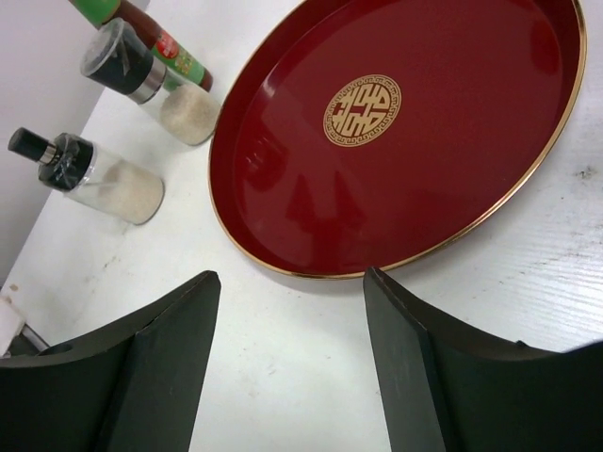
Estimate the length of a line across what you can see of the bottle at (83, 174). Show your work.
Physical span ≈ 6.1 cm
Endpoints: (71, 199), (98, 145)
Apparent span = √((98 − 71)² + (199 − 145)²) = 60 px
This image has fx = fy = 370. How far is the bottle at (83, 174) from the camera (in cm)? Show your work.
Distance from the camera = focal length × physical span / apparent span = 370 × 6.1 / 60 = 37.6 cm
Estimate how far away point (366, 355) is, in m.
0.237
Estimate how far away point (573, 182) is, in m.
0.208
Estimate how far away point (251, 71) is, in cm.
38.8
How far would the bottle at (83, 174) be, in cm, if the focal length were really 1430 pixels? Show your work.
Distance from the camera = focal length × physical span / apparent span = 1430 × 6.1 / 60 = 145.4 cm
